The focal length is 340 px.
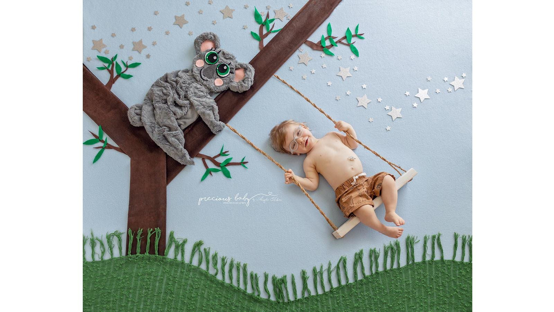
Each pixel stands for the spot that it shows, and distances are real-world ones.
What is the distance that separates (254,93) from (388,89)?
73 cm

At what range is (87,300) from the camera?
171 centimetres

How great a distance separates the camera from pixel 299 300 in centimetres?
172

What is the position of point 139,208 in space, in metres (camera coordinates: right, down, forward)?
(-0.72, 0.27, 1.77)

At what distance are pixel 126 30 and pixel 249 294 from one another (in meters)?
1.54

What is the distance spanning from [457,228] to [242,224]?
114 centimetres

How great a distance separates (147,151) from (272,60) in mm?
820

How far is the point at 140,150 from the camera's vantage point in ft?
5.85

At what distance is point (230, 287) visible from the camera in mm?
1721

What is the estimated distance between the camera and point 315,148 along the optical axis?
1754 millimetres

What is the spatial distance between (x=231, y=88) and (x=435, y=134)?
112cm

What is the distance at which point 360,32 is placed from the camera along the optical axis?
186 centimetres

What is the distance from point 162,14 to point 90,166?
0.90 m

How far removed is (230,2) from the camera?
1.84 meters

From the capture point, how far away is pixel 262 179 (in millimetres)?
1788

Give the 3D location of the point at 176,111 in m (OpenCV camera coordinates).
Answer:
(-0.52, -0.23, 1.74)

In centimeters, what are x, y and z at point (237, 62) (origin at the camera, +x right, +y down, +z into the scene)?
(-21, -50, 181)

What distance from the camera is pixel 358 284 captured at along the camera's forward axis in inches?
68.2
